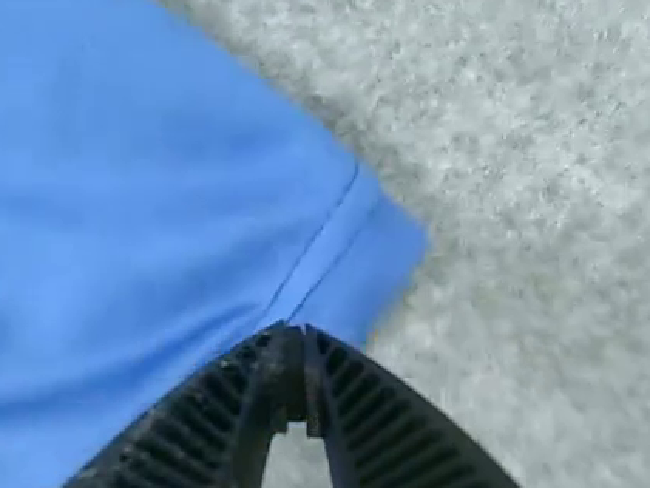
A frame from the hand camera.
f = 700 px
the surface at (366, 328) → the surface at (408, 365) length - 0.8 in
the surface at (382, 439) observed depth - 4.0 in
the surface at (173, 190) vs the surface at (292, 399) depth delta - 1.3 in
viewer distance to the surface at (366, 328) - 6.9 in
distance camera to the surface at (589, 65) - 6.5 in
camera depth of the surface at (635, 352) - 7.5 in
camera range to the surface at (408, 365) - 7.3 in
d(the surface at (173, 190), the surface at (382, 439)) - 3.3 in
